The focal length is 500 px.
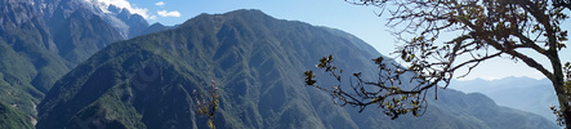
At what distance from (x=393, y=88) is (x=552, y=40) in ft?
10.3

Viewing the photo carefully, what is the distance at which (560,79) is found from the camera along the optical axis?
11152mm

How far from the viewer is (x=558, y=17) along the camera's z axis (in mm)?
10912

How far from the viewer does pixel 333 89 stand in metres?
9.53

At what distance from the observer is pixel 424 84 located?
11.0 meters

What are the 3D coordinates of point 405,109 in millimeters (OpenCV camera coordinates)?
(2167, 875, 10236)

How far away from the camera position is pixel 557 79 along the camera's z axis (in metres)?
11.1

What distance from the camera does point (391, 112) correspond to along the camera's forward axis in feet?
35.8

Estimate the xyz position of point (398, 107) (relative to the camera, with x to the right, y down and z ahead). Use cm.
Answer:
(220, 92, 1100)

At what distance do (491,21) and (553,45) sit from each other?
1.23m

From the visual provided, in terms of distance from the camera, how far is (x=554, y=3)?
36.1 feet

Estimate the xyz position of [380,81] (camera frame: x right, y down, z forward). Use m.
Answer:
(1.83, 0.38, 10.91)

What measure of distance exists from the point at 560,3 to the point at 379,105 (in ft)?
12.8

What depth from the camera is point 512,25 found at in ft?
34.7

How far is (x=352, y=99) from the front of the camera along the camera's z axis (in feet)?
31.8
